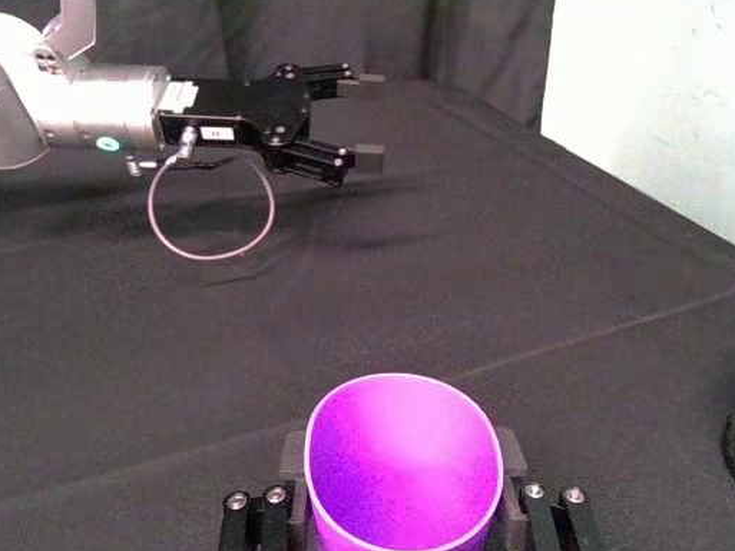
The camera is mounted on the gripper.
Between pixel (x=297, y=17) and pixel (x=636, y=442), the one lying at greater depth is pixel (x=297, y=17).
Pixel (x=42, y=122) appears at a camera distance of 364 mm.
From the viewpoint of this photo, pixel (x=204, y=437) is 291 mm away.
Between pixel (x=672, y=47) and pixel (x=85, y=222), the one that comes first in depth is pixel (x=85, y=222).
